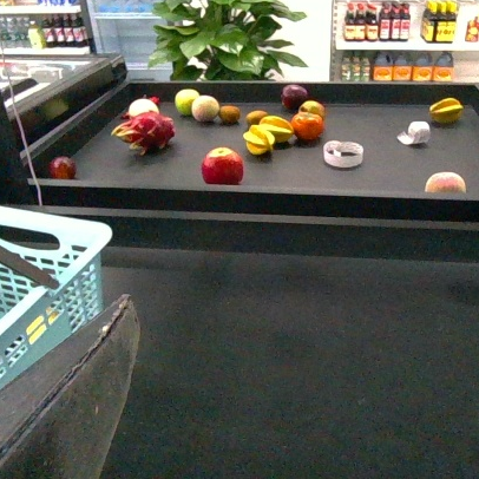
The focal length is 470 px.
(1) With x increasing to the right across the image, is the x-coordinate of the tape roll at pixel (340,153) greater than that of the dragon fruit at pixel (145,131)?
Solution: yes
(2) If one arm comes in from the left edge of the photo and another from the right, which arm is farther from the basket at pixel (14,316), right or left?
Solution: right
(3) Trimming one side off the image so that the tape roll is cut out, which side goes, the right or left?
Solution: right
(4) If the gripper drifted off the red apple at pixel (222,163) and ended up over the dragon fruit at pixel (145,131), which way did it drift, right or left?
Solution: left
